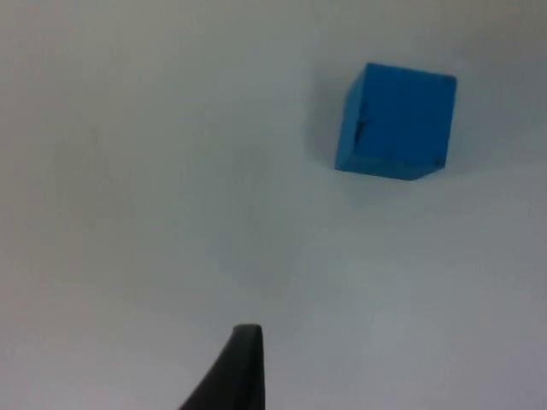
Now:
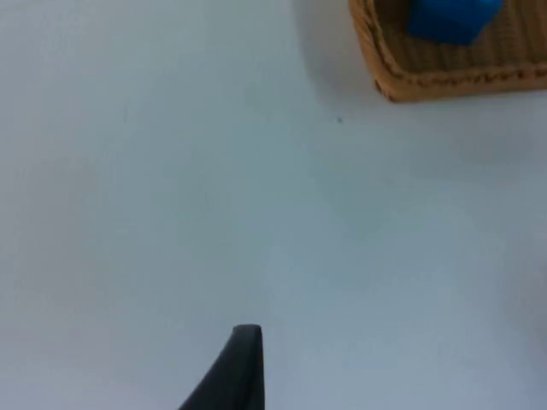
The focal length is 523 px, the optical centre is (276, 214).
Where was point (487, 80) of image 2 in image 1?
out of view
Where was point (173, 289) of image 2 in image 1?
[226, 178]
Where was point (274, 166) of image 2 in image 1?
[335, 41]
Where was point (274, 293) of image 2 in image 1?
[336, 183]
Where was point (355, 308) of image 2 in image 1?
[426, 200]
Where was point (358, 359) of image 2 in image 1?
[428, 254]
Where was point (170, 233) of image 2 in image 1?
[220, 117]
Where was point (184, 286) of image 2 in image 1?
[237, 175]
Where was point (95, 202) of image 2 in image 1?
[136, 82]
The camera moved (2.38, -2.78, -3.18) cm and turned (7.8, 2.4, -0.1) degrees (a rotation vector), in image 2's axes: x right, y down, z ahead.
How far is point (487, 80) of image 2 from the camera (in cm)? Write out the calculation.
In image 1: out of view, so can't triangulate
Depth ≈ 33.2 cm
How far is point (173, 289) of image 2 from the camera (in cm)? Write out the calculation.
In image 1: (226, 178)
Lens distortion: small
Without the rotation = (226, 178) rotated by (-7.8, -2.4, 0.1) degrees = (204, 249)
Disparity in y = 249 - 289 = -40 px
Pixels from centre = 249 - 214 = 35 px
Depth = (focal length · move down - pixels from centre · move ahead) / disparity = (523 · (-2.78) - 35 · (-3.18)) / (-40) = (-1453.94 - (-111.3)) / (-40) = -1342.64 / (-40) = 33.6 cm
